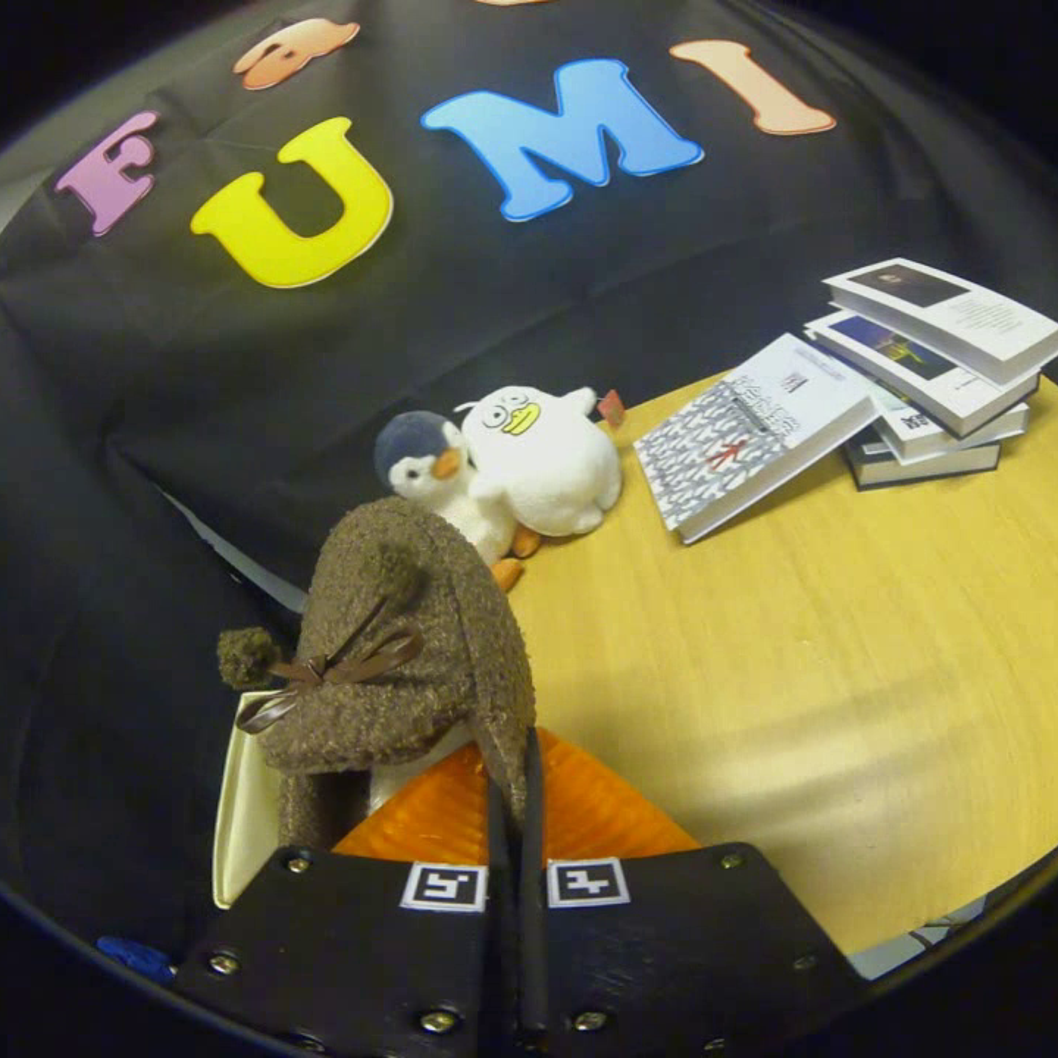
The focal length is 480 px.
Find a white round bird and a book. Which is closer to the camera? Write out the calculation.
White round bird: at (542, 453), depth ≈ 50.2 cm
Book: at (778, 413), depth ≈ 41.2 cm
Depths: 41.2 < 50.2
Closer: book
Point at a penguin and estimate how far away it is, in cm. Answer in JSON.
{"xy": [419, 453], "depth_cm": 47.9}
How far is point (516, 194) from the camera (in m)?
0.54
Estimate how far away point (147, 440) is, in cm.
80.2
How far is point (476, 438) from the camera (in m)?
0.52
